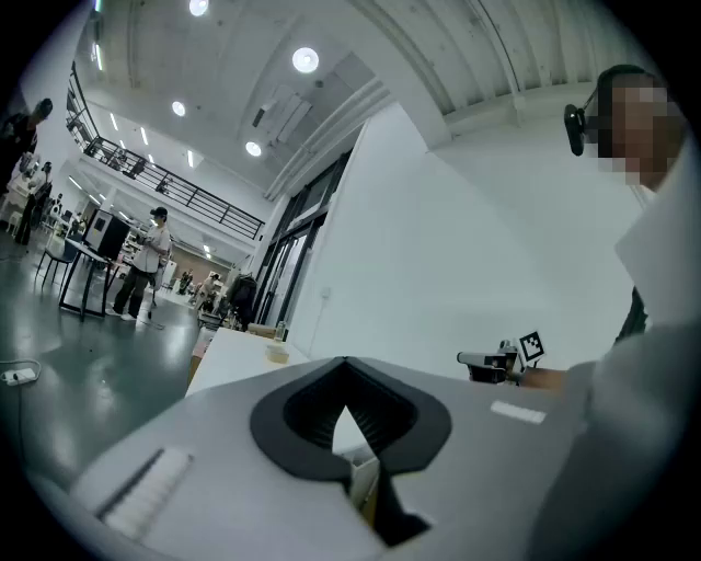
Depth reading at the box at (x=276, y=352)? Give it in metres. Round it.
0.8 m
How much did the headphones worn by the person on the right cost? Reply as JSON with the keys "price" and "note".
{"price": null, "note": "The price can't be told from the photo."}
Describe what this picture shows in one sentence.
A fisheye view past a black gripper shows a large, high-ceilinged indoor workspace with people, tables, and a person wearing headphones close by on the right.
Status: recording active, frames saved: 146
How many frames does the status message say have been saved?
The status message says 146 frames have been saved.
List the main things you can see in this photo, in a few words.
Black gripper jaws, tables, people, ceiling lights, a railing, a white wall
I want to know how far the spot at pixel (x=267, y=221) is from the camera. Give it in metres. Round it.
5.1 m
